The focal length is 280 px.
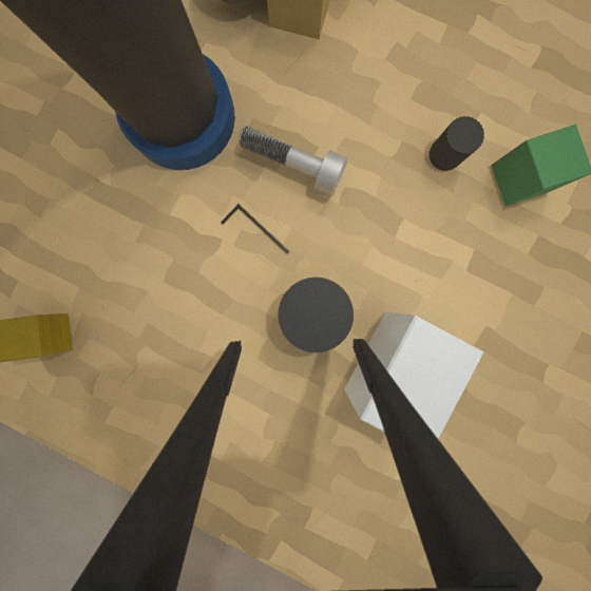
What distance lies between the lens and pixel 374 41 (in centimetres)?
23.3

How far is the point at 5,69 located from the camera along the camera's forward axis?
0.770 ft

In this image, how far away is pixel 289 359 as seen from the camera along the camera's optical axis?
229mm

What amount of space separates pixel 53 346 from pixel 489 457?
0.35 meters

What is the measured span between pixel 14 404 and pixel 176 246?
0.611ft

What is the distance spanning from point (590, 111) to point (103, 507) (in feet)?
1.98

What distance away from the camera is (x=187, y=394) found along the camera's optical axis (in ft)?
0.75

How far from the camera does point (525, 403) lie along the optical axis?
0.744ft

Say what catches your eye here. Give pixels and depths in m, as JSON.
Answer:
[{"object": "hex key", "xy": [256, 223], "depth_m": 0.228}, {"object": "cylinder", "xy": [316, 315], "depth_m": 0.193}, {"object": "bolt", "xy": [297, 158], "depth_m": 0.209}, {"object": "block", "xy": [417, 368], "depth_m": 0.168}, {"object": "cube", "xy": [34, 337], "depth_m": 0.200}, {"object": "cap", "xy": [456, 144], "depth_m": 0.203}]

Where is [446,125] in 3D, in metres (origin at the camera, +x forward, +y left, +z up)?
(0.231, -0.126, 0.141)

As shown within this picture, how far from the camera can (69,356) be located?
0.754ft

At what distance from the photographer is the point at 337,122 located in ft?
0.76

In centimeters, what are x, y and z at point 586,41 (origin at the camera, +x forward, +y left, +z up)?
(23.2, -24.2, 21.1)

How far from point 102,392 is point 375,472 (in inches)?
9.12

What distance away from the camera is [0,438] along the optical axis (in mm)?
327
